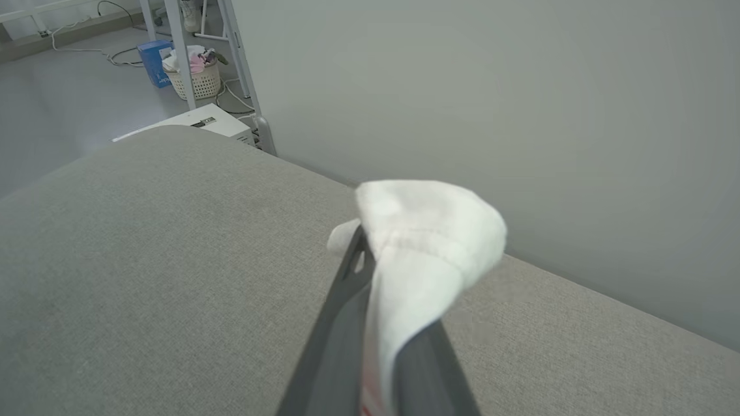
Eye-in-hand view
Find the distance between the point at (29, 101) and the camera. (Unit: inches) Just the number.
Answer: 61.9
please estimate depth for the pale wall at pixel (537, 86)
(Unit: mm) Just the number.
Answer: 400
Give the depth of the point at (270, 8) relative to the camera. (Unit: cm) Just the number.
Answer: 59.7
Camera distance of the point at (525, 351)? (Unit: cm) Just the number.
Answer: 29.5
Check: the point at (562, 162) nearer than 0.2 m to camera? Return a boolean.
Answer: false
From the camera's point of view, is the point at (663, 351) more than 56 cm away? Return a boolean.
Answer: false
